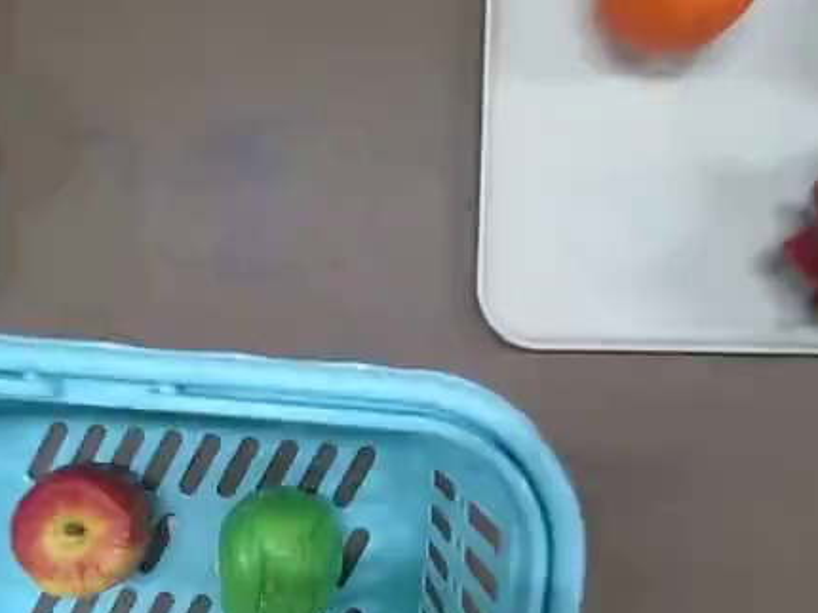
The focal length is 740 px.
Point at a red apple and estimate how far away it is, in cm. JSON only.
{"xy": [80, 526], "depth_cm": 36.6}
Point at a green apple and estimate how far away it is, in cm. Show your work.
Location: (278, 560)
Endpoints: (219, 565), (341, 565)
Size in the image = 341 − 219 = 122 px
Actual size ≈ 6.0 cm
Distance = focal length × actual size ÷ size in the image = 740 × 6.0 ÷ 122 = 36.4 cm
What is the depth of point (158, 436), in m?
0.414
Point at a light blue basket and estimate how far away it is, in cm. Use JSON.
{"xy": [539, 522], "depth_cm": 23.7}
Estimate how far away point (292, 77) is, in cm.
39.1
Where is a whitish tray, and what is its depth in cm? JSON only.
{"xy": [632, 200], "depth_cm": 39.2}
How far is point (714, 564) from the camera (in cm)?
41.3
